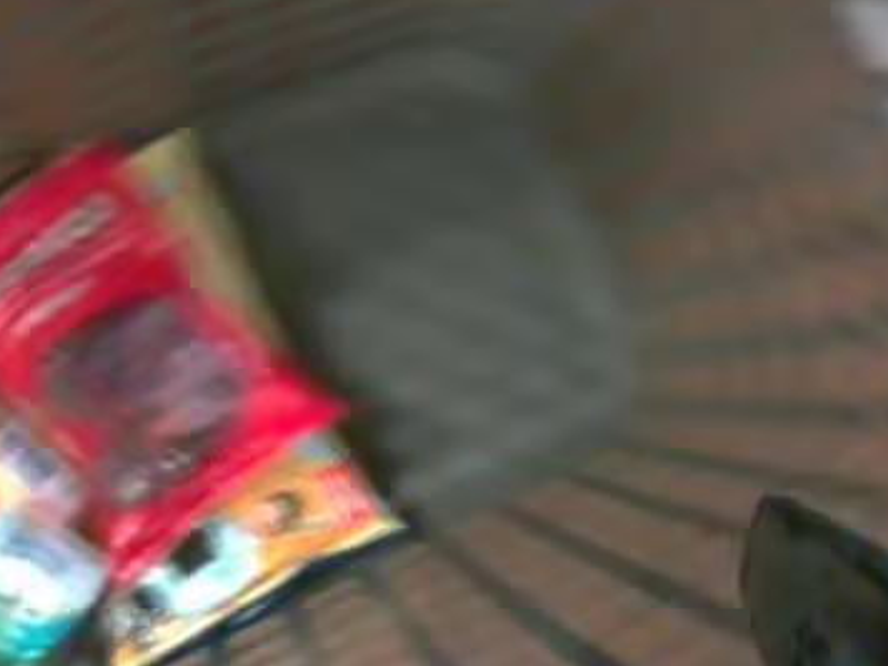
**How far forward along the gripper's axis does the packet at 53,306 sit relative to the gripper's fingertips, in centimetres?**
22.2 centimetres.

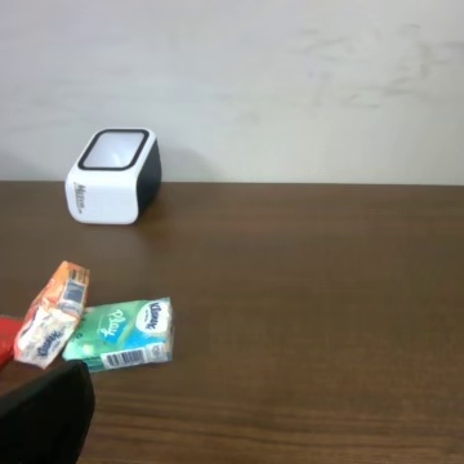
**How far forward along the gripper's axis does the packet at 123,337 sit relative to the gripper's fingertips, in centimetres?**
17.9 centimetres.

